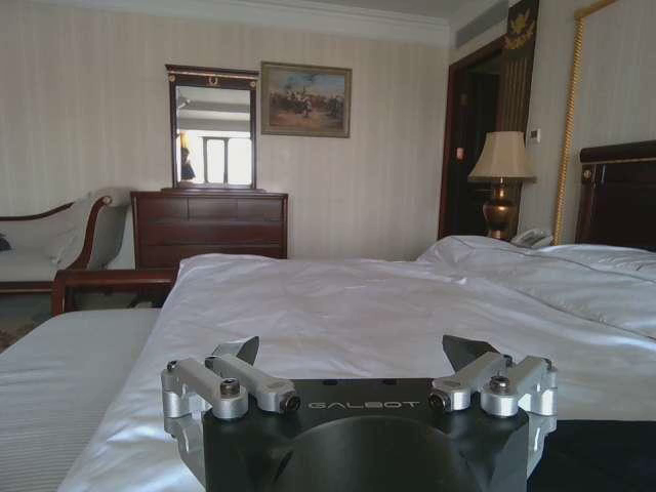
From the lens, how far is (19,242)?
3.099 m

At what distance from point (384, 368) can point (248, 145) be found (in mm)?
3073

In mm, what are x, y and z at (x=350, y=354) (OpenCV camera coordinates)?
(38, 196, 782)

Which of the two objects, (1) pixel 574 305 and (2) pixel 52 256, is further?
(2) pixel 52 256

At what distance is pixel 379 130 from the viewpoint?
147.65 inches

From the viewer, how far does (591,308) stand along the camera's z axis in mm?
1047

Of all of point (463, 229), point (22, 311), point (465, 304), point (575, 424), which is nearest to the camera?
point (575, 424)

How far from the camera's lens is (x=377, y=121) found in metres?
3.731

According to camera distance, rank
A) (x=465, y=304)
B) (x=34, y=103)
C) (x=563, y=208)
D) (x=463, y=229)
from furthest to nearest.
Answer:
(x=463, y=229) → (x=34, y=103) → (x=563, y=208) → (x=465, y=304)

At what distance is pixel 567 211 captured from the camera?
7.977 feet

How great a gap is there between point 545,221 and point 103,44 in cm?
353.7

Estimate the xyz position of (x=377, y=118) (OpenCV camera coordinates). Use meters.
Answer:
(0.438, -1.237, 3.726)

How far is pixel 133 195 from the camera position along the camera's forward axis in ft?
9.656

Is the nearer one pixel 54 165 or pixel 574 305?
pixel 574 305

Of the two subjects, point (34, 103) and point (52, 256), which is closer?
point (52, 256)

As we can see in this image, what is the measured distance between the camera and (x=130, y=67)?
10.571 ft

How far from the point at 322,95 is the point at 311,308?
295.2 cm

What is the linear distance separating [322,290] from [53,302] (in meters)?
1.084

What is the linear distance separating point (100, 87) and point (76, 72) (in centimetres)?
19.9

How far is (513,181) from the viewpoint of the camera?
2.719 m

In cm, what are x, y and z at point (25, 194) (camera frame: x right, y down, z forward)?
(-243.1, -46.5, 319.2)

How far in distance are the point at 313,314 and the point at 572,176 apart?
6.954 ft

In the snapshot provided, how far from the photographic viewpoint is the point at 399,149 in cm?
382.0
